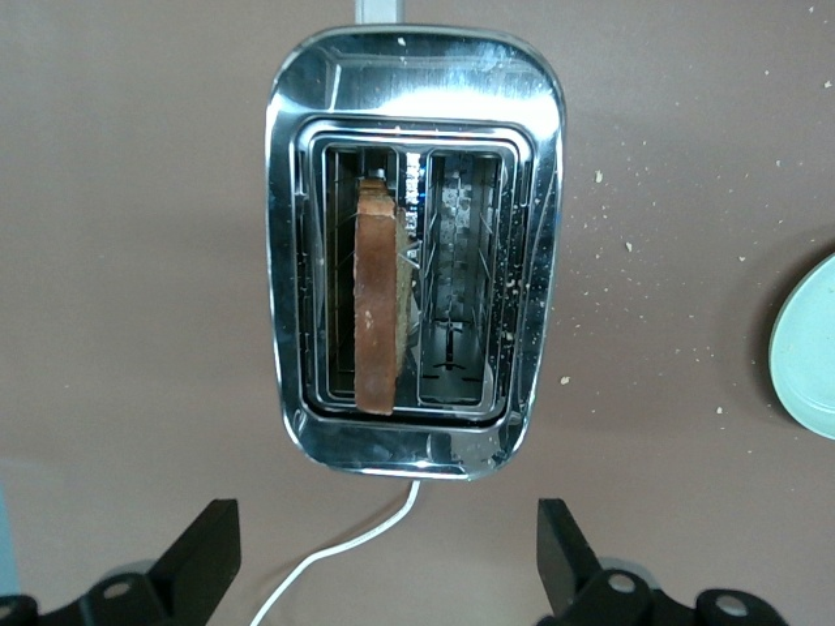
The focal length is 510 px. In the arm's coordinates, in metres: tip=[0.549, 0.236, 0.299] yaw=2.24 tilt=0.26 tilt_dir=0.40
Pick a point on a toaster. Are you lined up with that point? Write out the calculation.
Toaster: at (415, 253)
Spot straight below the gripper: (419, 356)
Error right in the image ≈ 0.000 m
Error up in the image ≈ 0.058 m
Image right, in the arm's axes = (cos(yaw), sin(yaw)) = (cos(2.24), sin(2.24)) = (-0.620, 0.784)
Image up, in the arm's axes = (-sin(yaw), cos(yaw)) = (-0.784, -0.620)
Move = error right × image right + error up × image up = 0.000 × (-0.620, 0.784) + 0.058 × (-0.784, -0.620) = (-0.045, -0.036) m
Target = tip + move = (0.549, 0.236) + (-0.045, -0.036) = (0.504, 0.200) m
Distance to move = √((-0.045)² + (-0.036)²) = 0.058 m
Lined up (within 0.02 m)? 0.058 ≥ 0.02, so no
